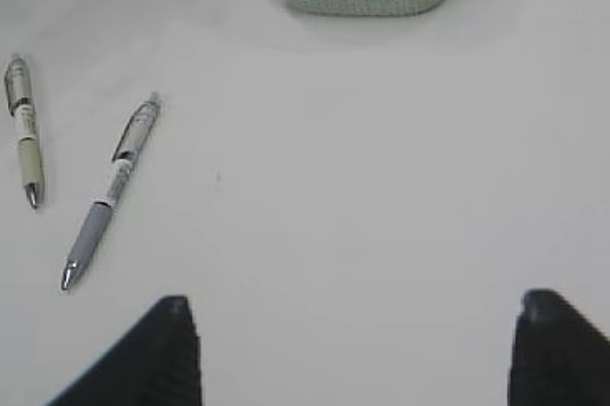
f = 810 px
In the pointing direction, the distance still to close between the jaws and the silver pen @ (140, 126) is 38 cm.
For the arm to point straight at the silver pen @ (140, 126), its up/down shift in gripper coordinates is 13 cm down.
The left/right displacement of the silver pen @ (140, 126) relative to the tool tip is 13 cm left.
